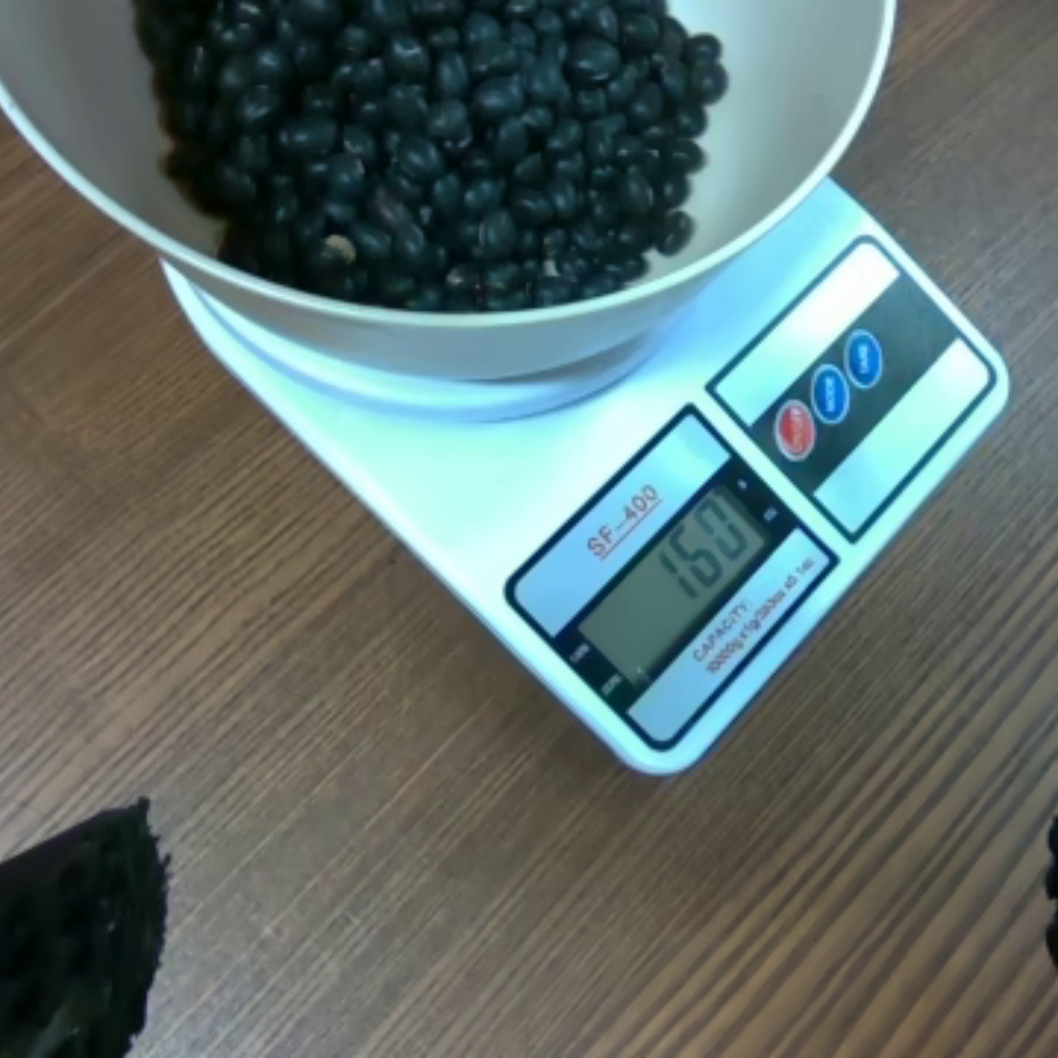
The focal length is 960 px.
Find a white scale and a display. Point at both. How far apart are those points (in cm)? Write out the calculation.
White scale: pixel (648, 501), depth ≈ 23.6 cm
Display: pixel (695, 568), depth ≈ 23.6 cm
Offset across the image ≈ 2.0 cm
Depth offset = 23.6 - 23.6 = 0.0 cm
Straight-line distance = sqrt(offset across the image^2 + depth offset^2) = sqrt(2.0^2 + 0.0^2) = 2.0 cm
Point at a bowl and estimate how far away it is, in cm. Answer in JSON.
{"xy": [54, 48], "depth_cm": 17.9}
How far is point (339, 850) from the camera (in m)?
0.226
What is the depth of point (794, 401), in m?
0.249
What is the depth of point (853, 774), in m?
0.251
